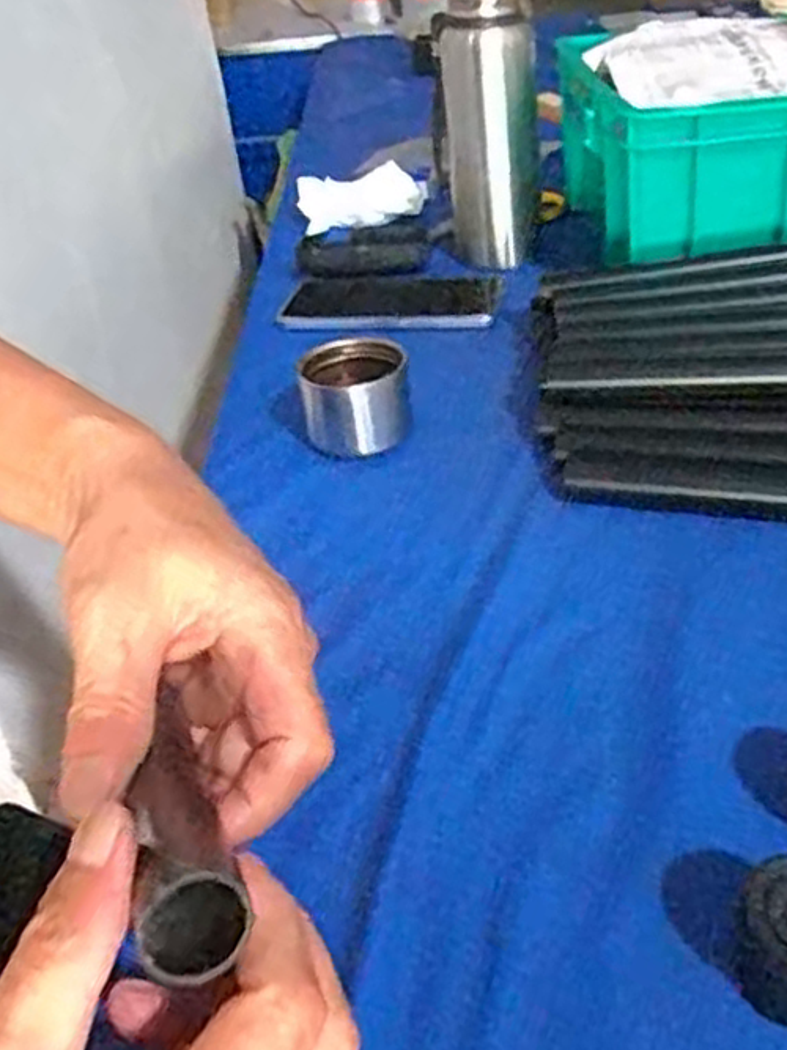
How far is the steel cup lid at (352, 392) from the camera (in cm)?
56.9
